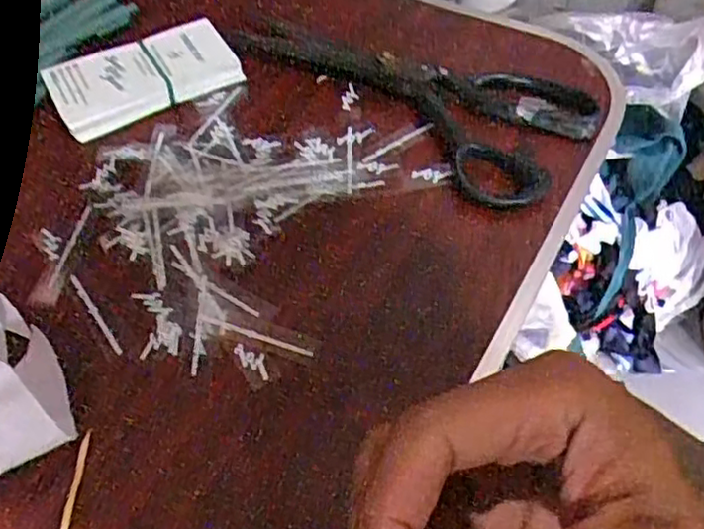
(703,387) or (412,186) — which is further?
(703,387)

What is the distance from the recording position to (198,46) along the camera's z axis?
43.0 centimetres

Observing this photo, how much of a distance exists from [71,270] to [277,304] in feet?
0.352

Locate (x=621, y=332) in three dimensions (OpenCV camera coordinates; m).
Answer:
(0.403, 0.102, 1.013)

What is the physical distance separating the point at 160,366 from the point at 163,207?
9.8 cm

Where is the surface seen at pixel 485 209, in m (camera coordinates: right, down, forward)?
(0.071, -0.029, 0.361)

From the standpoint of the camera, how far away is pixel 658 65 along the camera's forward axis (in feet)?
2.923

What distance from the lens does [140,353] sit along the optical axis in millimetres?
316

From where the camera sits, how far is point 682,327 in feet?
3.313

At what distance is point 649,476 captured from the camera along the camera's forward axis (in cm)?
17.6

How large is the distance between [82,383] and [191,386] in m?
0.049

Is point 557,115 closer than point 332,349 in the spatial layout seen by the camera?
No

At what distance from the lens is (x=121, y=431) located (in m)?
0.290

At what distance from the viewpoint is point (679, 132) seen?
0.880 meters

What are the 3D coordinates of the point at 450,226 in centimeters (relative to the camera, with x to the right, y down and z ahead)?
(5.2, -2.0, 36.4)

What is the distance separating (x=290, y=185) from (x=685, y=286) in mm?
806

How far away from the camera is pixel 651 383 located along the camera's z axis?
3.403ft

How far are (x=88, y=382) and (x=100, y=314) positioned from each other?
0.038 meters

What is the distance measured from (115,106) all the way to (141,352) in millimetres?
166

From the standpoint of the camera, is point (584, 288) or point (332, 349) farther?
point (584, 288)

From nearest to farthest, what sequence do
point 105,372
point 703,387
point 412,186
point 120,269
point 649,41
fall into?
point 105,372 < point 120,269 < point 412,186 < point 649,41 < point 703,387

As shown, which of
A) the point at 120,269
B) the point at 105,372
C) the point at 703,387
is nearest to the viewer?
the point at 105,372

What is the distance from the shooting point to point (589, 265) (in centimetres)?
97.4
